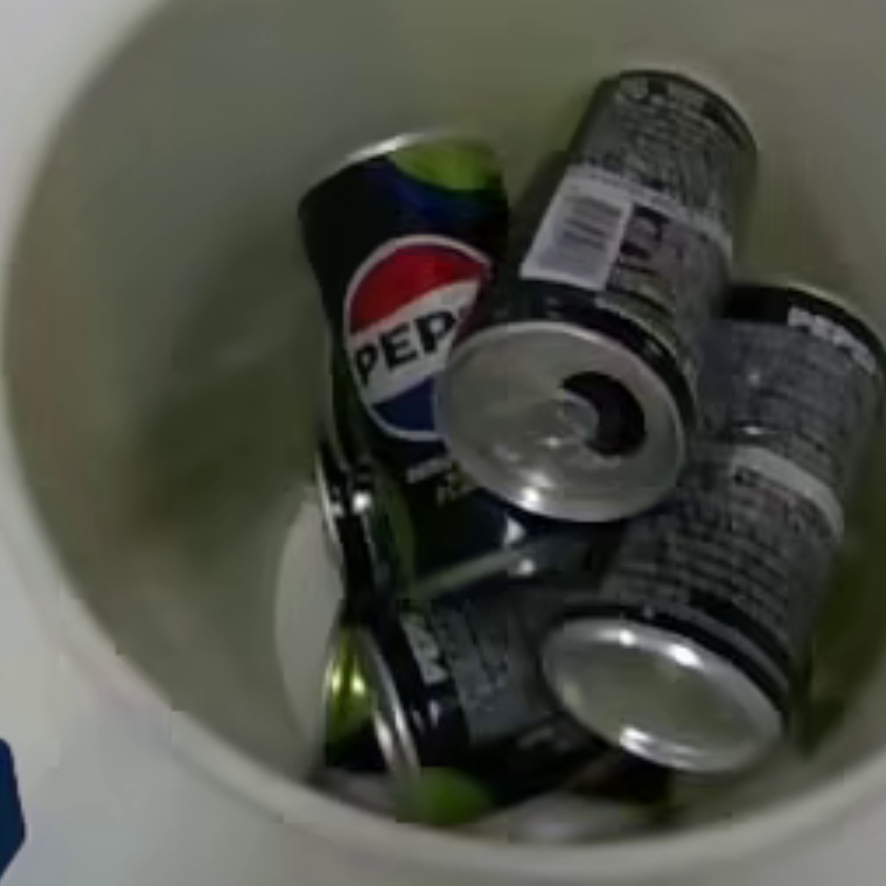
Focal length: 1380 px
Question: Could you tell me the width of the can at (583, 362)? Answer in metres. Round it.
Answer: about 0.04m

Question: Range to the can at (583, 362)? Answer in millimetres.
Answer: about 271mm

